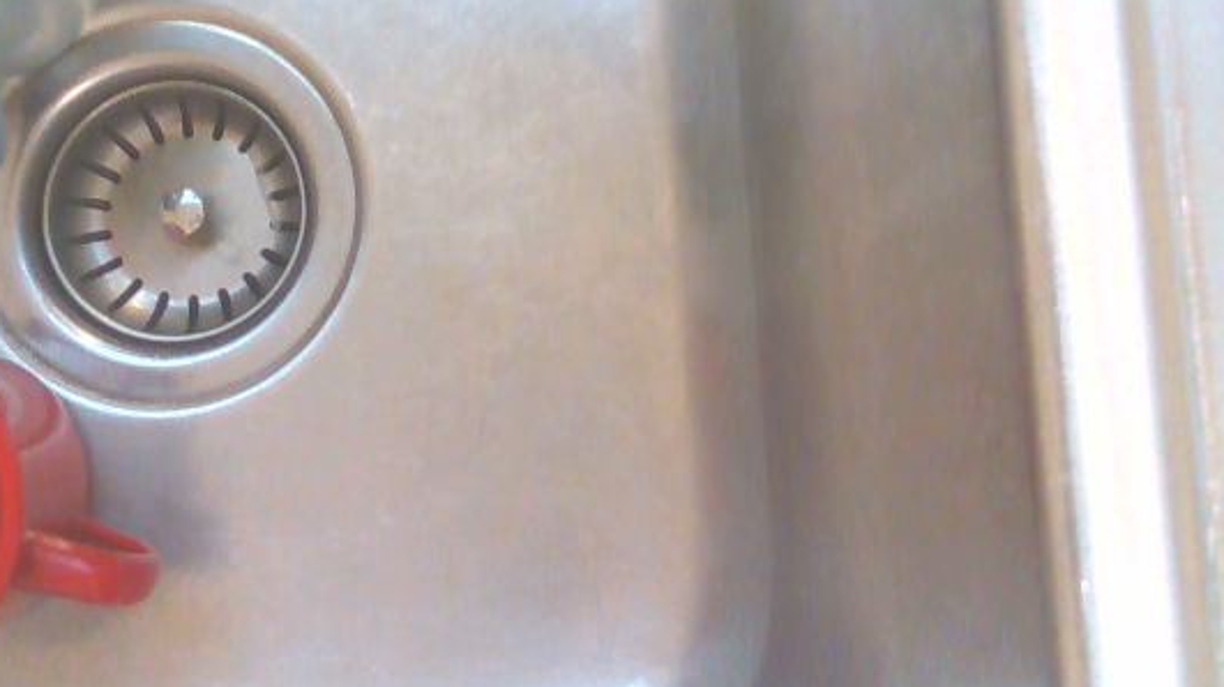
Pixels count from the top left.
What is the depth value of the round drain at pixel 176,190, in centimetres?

Estimated at 39.1 cm.

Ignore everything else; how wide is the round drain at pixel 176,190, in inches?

2.9 in or so.

